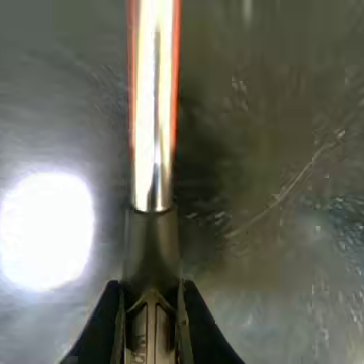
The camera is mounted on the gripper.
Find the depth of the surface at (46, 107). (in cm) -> Looking through the camera, the surface at (46, 107) is about 10.1 centimetres away.
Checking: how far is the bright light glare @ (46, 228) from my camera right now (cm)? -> From the lens, the bright light glare @ (46, 228) is about 10.9 centimetres away.
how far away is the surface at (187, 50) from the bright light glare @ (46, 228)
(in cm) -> Measured point to point, the bright light glare @ (46, 228) and the surface at (187, 50) are 7.4 centimetres apart.
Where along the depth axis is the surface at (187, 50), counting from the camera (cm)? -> Seen from the camera, the surface at (187, 50) lies at a depth of 10.1 centimetres.
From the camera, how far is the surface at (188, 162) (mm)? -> Looking through the camera, the surface at (188, 162) is about 108 millimetres away.
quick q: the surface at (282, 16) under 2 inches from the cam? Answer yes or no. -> no
